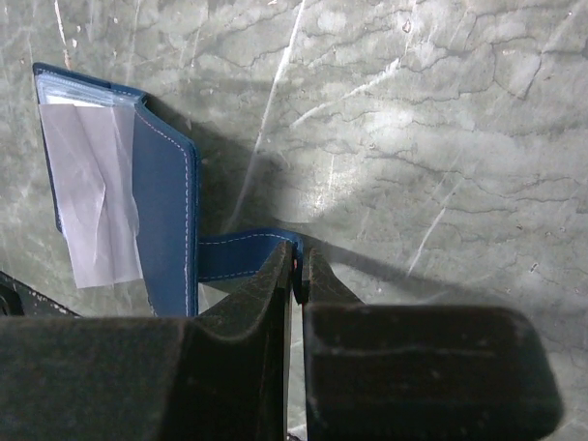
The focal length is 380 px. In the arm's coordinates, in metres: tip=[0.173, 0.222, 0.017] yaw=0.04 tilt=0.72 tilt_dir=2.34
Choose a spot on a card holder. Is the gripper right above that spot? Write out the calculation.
Card holder: at (164, 170)
Spot straight below the gripper: (319, 241)
Gap right in the image: about -0.044 m
Gap up in the image: about 0.033 m
Image right, in the arm's axes = (cos(yaw), sin(yaw)) = (cos(0.04), sin(0.04)) = (0.999, 0.040)
Image up, in the arm's axes = (-sin(yaw), cos(yaw)) = (-0.040, 0.999)
Move = gap right * image right + gap up * image up = -0.044 * (0.999, 0.040) + 0.033 * (-0.040, 0.999) = (-0.045, 0.031) m
Target = tip + move = (0.173, 0.222) + (-0.045, 0.031) = (0.128, 0.253) m
Distance to move = sqrt((-0.045)^2 + 0.031^2) = 0.055 m
Lined up (within 0.02 m)? 0.055 >= 0.02, so no
